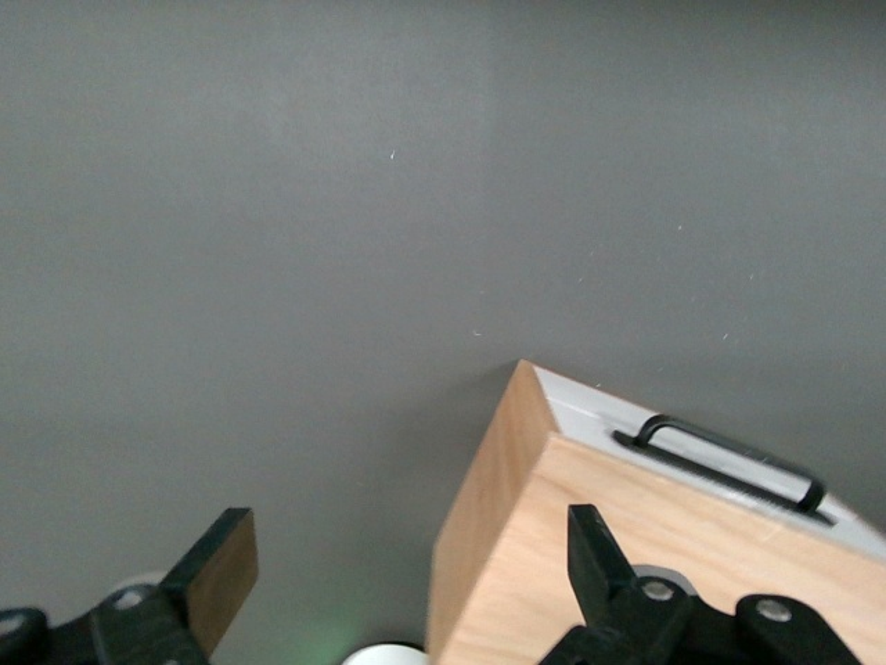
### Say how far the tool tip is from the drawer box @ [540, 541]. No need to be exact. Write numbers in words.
twenty-seven centimetres

